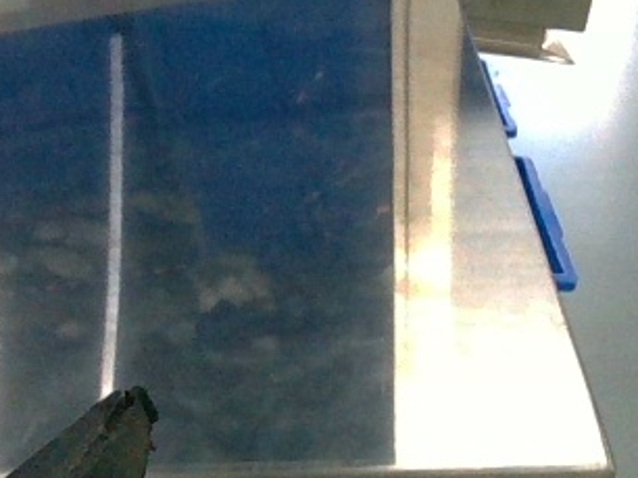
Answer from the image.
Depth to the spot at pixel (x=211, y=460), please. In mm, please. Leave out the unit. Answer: 247
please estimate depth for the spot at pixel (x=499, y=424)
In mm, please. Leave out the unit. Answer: 250
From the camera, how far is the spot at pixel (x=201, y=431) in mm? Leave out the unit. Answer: 257
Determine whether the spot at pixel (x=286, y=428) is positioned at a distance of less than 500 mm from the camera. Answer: Yep.
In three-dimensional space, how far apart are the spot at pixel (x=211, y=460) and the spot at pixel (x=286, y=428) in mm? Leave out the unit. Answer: 24
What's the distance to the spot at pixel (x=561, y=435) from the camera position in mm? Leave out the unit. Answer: 243
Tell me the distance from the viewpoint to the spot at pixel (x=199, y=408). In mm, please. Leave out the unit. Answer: 266
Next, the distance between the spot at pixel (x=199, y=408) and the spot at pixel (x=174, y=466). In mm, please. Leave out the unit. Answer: 24
